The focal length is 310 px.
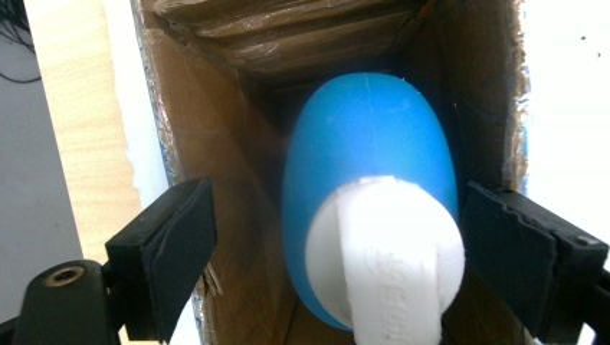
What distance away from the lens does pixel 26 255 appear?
3.484 ft

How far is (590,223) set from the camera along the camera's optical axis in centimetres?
24.0

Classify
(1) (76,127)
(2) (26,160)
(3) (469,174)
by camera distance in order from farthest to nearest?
(2) (26,160) → (1) (76,127) → (3) (469,174)

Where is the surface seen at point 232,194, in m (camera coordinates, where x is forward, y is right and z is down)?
(0.132, -0.031, 0.009)

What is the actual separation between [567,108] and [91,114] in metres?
0.403

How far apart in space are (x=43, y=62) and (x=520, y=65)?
38.0 centimetres

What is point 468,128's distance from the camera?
4.14 inches

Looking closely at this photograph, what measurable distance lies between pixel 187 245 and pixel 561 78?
28.6cm

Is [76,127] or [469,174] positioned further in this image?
[76,127]

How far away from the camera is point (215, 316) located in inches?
4.10

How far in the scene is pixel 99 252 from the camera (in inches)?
12.07

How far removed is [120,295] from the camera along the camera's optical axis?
0.198 feet

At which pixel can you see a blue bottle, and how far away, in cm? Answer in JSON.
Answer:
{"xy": [367, 158], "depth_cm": 6.9}

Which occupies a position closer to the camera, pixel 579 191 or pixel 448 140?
pixel 448 140

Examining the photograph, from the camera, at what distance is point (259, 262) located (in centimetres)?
15.2

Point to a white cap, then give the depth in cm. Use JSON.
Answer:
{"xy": [389, 252], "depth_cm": 4.9}

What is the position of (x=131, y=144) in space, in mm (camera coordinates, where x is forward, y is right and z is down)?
(278, -155, -26)

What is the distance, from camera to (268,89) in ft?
0.706

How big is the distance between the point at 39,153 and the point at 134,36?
3.442 ft
